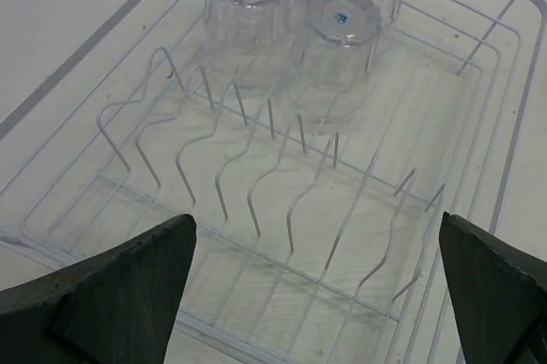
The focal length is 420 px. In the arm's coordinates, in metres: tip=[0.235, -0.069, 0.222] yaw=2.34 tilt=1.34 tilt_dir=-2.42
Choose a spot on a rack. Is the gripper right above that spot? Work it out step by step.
Rack: pixel (316, 284)
Going straight down, the gripper lands at: (271, 331)
Error right in the image ≈ 0.035 m
Error up in the image ≈ 0.039 m
Image right, in the arm's axes = (cos(yaw), sin(yaw)) = (cos(2.34), sin(2.34)) = (-0.696, 0.718)
Image up, in the arm's axes = (-sin(yaw), cos(yaw)) = (-0.718, -0.696)
Move = error right × image right + error up × image up = 0.035 × (-0.696, 0.718) + 0.039 × (-0.718, -0.696) = (-0.052, -0.002) m
Goal = tip + move = (0.235, -0.069) + (-0.052, -0.002) = (0.183, -0.071) m
Distance to move = √((-0.052)² + (-0.002)²) = 0.052 m
Lined up (within 0.02 m)? 0.052 ≥ 0.02, so no
